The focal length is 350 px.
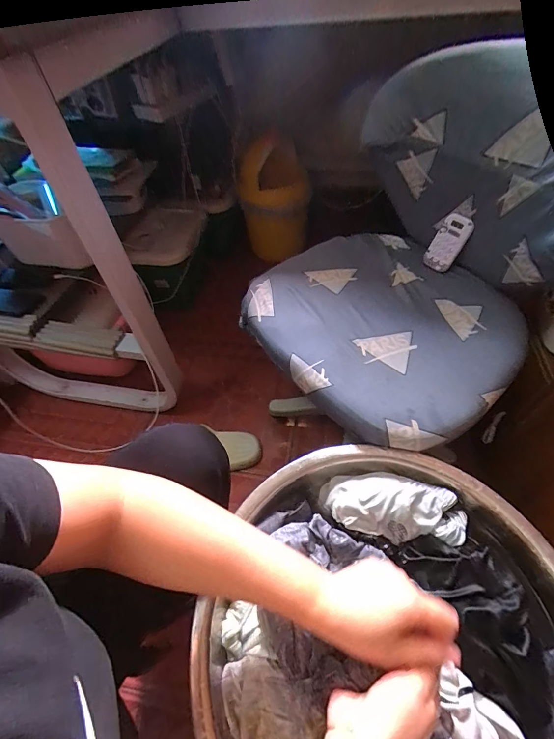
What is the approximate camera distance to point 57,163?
39.5 centimetres

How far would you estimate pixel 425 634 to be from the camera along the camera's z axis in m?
0.281

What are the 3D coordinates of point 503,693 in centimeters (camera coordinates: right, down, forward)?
(20.7, 29.5, 31.7)

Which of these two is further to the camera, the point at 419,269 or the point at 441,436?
the point at 419,269

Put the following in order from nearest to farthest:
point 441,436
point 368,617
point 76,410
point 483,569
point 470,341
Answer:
point 368,617 → point 483,569 → point 441,436 → point 470,341 → point 76,410

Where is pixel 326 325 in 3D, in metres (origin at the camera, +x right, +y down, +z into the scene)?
(0.075, -0.068, 0.528)

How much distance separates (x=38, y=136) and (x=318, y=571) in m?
0.532

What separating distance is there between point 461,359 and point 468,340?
0.041 m

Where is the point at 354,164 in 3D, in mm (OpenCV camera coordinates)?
(278, -737, 1249)

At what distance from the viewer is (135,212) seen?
97.8cm

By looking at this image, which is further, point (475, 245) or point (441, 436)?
point (475, 245)

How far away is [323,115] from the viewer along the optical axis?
1.131 meters

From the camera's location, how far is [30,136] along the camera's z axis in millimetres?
384

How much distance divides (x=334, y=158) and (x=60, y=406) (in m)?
1.204

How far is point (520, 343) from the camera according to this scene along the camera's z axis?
1.572ft

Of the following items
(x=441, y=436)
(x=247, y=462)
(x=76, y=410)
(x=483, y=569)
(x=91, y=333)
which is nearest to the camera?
(x=483, y=569)

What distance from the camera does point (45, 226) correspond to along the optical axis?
2.439 feet

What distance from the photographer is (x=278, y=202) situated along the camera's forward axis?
1109 millimetres

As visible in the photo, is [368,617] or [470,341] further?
[470,341]

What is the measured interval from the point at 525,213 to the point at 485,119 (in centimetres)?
13.9

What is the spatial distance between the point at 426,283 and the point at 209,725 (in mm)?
610

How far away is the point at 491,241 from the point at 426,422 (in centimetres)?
30.8

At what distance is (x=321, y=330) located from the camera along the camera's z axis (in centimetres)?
52.5
